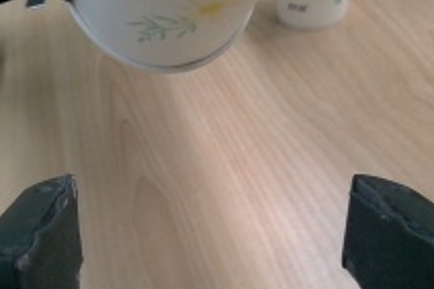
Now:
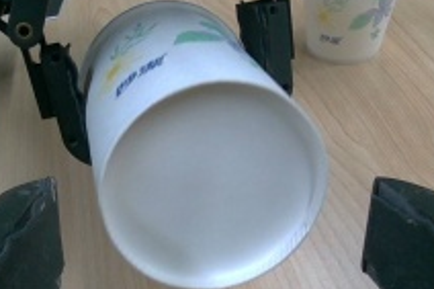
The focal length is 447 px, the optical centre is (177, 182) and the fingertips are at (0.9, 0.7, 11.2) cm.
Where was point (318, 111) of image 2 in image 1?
[288, 75]
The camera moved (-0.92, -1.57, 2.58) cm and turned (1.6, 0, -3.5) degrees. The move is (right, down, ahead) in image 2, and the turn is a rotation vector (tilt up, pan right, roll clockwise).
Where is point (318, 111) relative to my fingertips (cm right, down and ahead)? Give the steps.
Same point in image 1: (288, 75)
Lens distortion: small
Corrected for the turn = (288, 75) rotated by (-1.6, 0, 3.5) degrees = (293, 95)
Disparity in x = 293 - 318 = -25 px
Pixels from centre = 293 - 177 = 116 px
Depth = (focal length * move right - pixels from centre * move ahead) / disparity = (447 * (-0.92) - 116 * 2.58) / (-25) = (-411.24 - 299.28) / (-25) = -710.52 / (-25) = 28.4 cm
Right of the camera = (x - centre x) * depth / focal length = (318 - 177) * 28.4 / 447 = 9.0 cm
Down from the camera = (y - centre y) * depth / focal length = (111 - 182) * 28.4 / 447 = -4.5 cm
From the fingertips = (right, down, depth) - fingertips = (9.0, -4.5, 28.4) - (0.9, 0.7, 11.2) = (8.1, -5.2, 17.2) cm
Between the fingers? no
